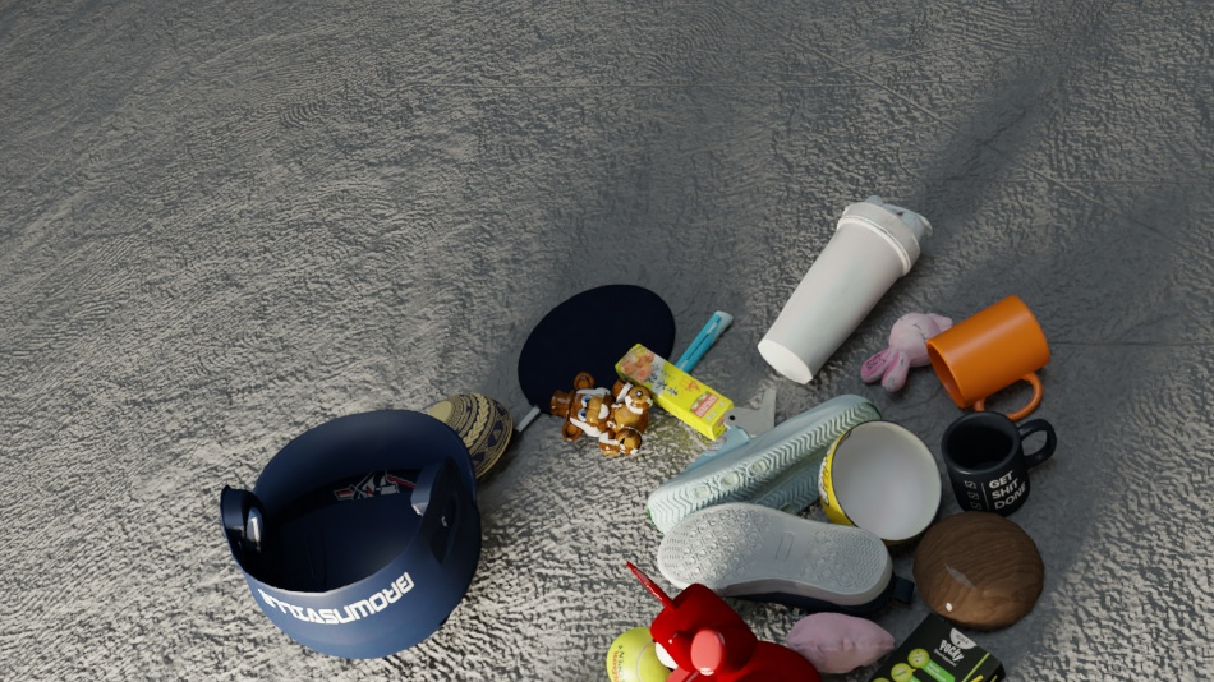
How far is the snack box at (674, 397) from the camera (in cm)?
128.0
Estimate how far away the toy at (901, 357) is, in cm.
121.8
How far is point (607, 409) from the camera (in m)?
1.25
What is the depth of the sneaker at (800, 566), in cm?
108.1
